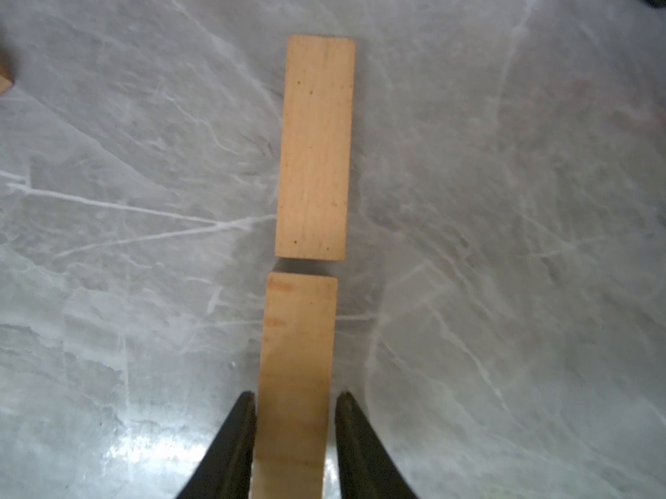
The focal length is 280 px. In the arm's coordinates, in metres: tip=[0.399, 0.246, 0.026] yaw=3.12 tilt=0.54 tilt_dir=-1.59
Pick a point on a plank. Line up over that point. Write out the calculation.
Plank: pixel (318, 80)
Where the gripper would land: (294, 408)
Gap right in the image: about 0.008 m
Gap up in the image: about 0.107 m
Image right, in the arm's axes = (cos(yaw), sin(yaw)) = (cos(3.12), sin(3.12)) = (-1.000, 0.022)
Image up, in the arm's axes = (-sin(yaw), cos(yaw)) = (-0.022, -1.000)
Move = gap right * image right + gap up * image up = 0.008 * (-1.000, 0.022) + 0.107 * (-0.022, -1.000) = (-0.010, -0.107) m
New position = tip + move = (0.399, 0.246) + (-0.010, -0.107) = (0.389, 0.139) m
Distance to move = sqrt((-0.010)^2 + (-0.107)^2) = 0.107 m
Lined up before the move (within 0.02 m)? 0.107 >= 0.02, so no
